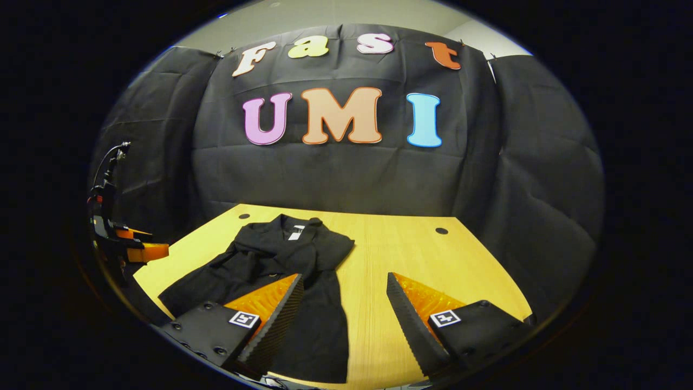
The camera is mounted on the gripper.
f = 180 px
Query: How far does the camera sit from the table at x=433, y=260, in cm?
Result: 41.4 cm from the camera.
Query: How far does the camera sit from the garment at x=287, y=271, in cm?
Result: 32.4 cm from the camera.
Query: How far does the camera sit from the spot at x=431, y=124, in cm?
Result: 62.5 cm from the camera.
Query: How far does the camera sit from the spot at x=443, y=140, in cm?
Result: 64.7 cm from the camera.
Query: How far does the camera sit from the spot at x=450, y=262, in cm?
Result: 39.7 cm from the camera.
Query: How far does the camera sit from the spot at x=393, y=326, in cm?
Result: 22.7 cm from the camera.
